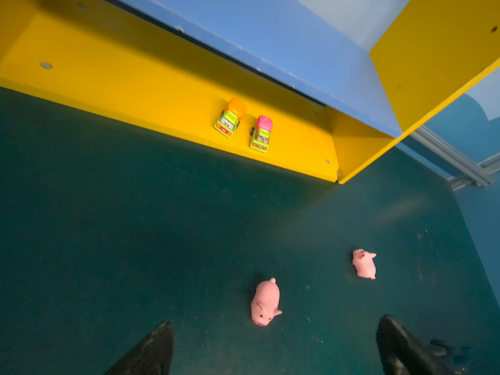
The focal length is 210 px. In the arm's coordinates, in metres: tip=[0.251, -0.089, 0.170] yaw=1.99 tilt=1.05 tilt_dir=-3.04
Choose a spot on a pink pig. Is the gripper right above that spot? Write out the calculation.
Pink pig: at (265, 303)
Where the gripper would land: (198, 332)
Offset right in the picture ≈ 0.064 m
Offset up in the picture ≈ 0.025 m
Picture right, in the arm's axes = (cos(yaw), sin(yaw)) = (cos(1.99), sin(1.99)) = (-0.407, 0.913)
Picture up, in the arm's axes = (-sin(yaw), cos(yaw)) = (-0.913, -0.407)
Move = offset right × picture right + offset up × picture up = 0.064 × (-0.407, 0.913) + 0.025 × (-0.913, -0.407) = (-0.049, 0.048) m
Target = tip + move = (0.251, -0.089) + (-0.049, 0.048) = (0.202, -0.041) m
Distance to move = √((-0.049)² + 0.048²) = 0.069 m
Lined up (within 0.02 m)? 0.069 ≥ 0.02, so no
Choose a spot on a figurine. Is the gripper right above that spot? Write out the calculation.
Figurine: at (227, 122)
Where the gripper would land: (198, 332)
Offset right in the picture ≈ -0.007 m, after correcting for the viewing angle (in raw pixels, the point is right of the landing spot)
Offset up in the picture ≈ 0.243 m
Picture right, in the arm's axes = (cos(yaw), sin(yaw)) = (cos(1.99), sin(1.99)) = (-0.407, 0.913)
Picture up, in the arm's axes = (-sin(yaw), cos(yaw)) = (-0.913, -0.407)
Move = offset right × picture right + offset up × picture up = -0.007 × (-0.407, 0.913) + 0.243 × (-0.913, -0.407) = (-0.219, -0.105) m
Target = tip + move = (0.251, -0.089) + (-0.219, -0.105) = (0.032, -0.194) m
Distance to move = √((-0.219)² + (-0.105)²) = 0.243 m
Lined up (within 0.02 m)? 0.243 ≥ 0.02, so no
